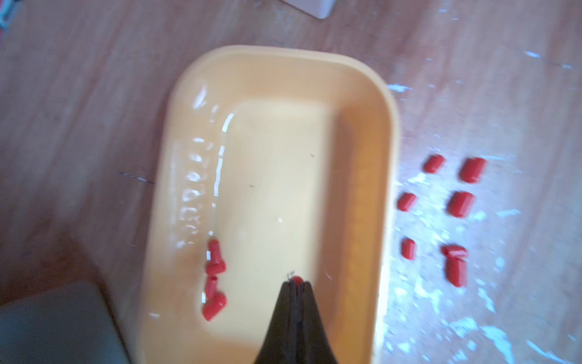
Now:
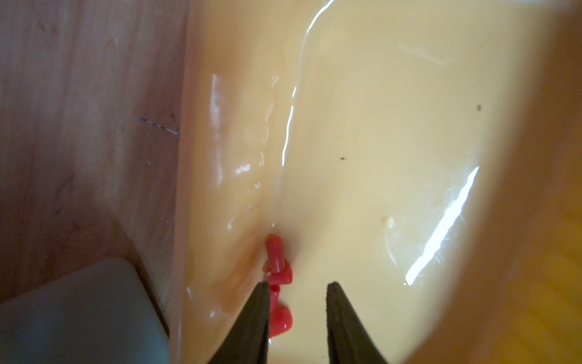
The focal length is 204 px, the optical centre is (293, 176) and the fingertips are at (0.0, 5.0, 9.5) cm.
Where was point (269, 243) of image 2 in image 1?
[210, 245]
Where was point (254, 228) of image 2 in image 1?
[199, 237]
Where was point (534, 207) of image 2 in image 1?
[344, 202]
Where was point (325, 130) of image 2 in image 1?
[241, 172]
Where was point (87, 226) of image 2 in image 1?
[56, 261]
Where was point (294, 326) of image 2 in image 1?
[228, 303]
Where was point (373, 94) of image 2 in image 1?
[263, 152]
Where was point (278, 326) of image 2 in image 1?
[216, 305]
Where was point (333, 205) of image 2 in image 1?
[249, 214]
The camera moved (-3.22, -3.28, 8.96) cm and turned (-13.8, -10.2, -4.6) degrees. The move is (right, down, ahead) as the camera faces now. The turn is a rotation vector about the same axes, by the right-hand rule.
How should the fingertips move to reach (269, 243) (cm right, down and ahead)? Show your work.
Same point in image 1: (210, 245)
Lens distortion: small
Corrected for the turn = (210, 245) rotated by (13.8, 10.2, 4.6) degrees = (250, 186)
Parallax in y = 186 - 243 = -57 px
Pixels from centre = 186 - 176 = 10 px
Depth = (focal length · move down - pixels from centre · move ahead) / parallax = (204 · (-3.28) - 10 · 8.96) / (-57) = (-669.12 - 89.6) / (-57) = -758.72 / (-57) = 13.3 cm
Right of the camera ≈ -1.6 cm
Down from the camera ≈ 4.1 cm
Offset = (right, down, depth) - fingertips = (-1.6, 4.1, 13.3) - (0.0, 5.0, 9.5) = (-1.6, -0.9, 3.8) cm
If I closed now, would that point be between the fingertips? no
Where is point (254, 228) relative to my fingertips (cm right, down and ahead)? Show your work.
Same point in image 1: (199, 237)
Lens distortion: small
Corrected for the turn = (199, 237) rotated by (13.8, 10.2, 4.6) degrees = (240, 178)
Parallax in y = 178 - 228 = -50 px
Pixels from centre = 178 - 176 = 2 px
Depth = (focal length · move down - pixels from centre · move ahead) / parallax = (204 · (-3.28) - 2 · 8.96) / (-50) = (-669.12 - 17.92) / (-50) = -687.04 / (-50) = 13.7 cm
Right of the camera ≈ -2.6 cm
Down from the camera ≈ 3.3 cm
Offset = (right, down, depth) - fingertips = (-2.6, 3.3, 13.7) - (0.0, 5.0, 9.5) = (-2.6, -1.7, 4.2) cm
If I closed now, would that point be between the fingertips? no
